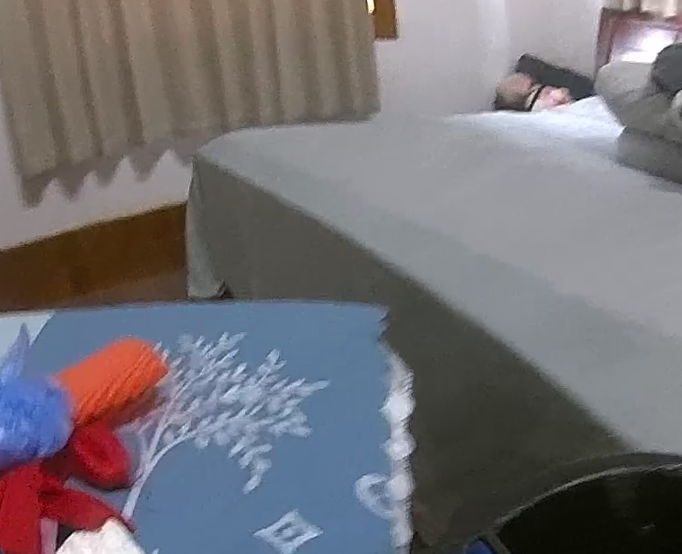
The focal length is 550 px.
The surface at <414, 137> lies at a distance from the surface at <625, 0> of about 1.63 m.
The camera is separated from the surface at <625, 0> by 2.15 m.
The surface at <383, 420> is at a depth of 0.37 m.
Of the surface at <115, 161> and the surface at <391, 33>, the one farther from the camera is the surface at <391, 33>.
The surface at <414, 137> has a depth from the camera of 1.58 m.
Depth-wise, of the surface at <184, 20> and the surface at <595, 226>, the nearer is the surface at <595, 226>.
distance from the surface at <595, 226> to the surface at <391, 33> is roughly 1.90 m
